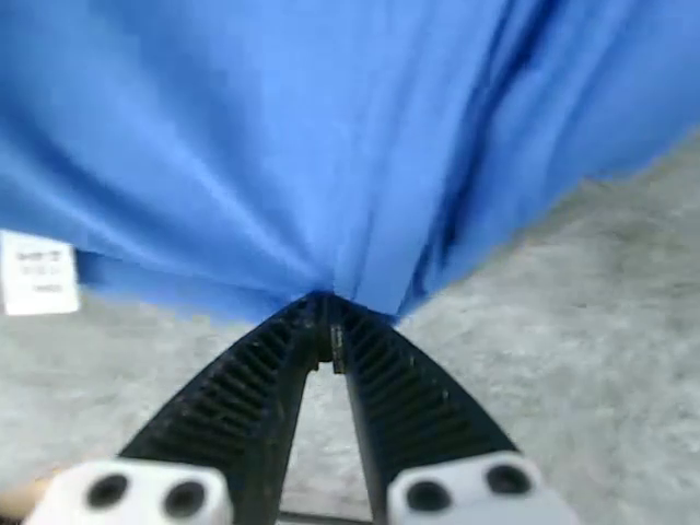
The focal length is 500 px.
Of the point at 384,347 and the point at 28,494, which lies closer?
the point at 384,347

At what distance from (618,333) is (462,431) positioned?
0.063 metres

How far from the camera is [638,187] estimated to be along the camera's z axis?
0.342ft

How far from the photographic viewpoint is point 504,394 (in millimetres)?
143

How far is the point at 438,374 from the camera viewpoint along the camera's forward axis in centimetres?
10.0

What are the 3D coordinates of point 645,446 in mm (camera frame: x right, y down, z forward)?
(90, 57, 148)

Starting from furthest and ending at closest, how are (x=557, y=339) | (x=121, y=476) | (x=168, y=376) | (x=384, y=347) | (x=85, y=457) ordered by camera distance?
1. (x=85, y=457)
2. (x=168, y=376)
3. (x=557, y=339)
4. (x=384, y=347)
5. (x=121, y=476)

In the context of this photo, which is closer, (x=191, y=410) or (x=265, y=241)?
(x=191, y=410)

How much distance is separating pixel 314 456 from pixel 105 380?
7.4 cm

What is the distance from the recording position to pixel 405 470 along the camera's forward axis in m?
0.080

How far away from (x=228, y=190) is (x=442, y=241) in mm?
52

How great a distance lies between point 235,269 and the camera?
0.128 meters

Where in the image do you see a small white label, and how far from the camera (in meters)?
[38,273], 0.133 meters

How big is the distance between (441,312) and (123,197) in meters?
0.085

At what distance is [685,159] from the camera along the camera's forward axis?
0.327 ft

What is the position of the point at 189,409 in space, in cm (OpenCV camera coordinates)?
(-2.9, 2.9, 9.3)

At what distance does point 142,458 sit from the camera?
8.2 centimetres

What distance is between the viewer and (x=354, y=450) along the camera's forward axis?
0.166 meters
